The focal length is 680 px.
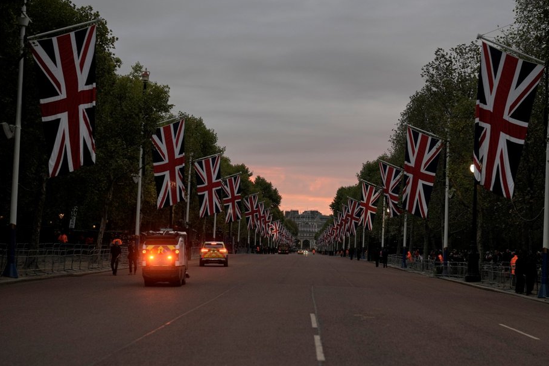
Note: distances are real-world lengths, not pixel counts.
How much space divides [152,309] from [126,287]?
8.69m

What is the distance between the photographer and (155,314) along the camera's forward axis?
16.3m

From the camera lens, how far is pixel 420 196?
1680 inches

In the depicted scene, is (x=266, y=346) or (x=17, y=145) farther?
(x=17, y=145)

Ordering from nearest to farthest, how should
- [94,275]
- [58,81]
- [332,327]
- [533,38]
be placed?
1. [332,327]
2. [58,81]
3. [94,275]
4. [533,38]

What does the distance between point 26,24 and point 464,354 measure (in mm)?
22255

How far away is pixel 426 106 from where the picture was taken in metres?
66.9

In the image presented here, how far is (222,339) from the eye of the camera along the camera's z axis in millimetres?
12282

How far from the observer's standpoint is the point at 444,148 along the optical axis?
179 feet

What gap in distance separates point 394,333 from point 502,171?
1445 centimetres

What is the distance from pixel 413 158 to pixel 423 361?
32973mm

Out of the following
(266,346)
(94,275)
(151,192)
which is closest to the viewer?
(266,346)

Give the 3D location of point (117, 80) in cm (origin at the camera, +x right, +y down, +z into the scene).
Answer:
(-1585, -1035, 6896)

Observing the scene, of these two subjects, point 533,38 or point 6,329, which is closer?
point 6,329

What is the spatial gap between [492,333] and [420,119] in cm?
5772

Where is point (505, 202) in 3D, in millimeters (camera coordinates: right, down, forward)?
(15568, 1279, 45520)

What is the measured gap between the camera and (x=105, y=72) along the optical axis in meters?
40.5

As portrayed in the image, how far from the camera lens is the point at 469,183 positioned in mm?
47887

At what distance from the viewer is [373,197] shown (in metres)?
67.3

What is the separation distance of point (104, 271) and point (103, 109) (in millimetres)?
13004

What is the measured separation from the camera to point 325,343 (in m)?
12.0

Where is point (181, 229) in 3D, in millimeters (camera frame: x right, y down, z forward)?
(-8891, 4490, 65270)
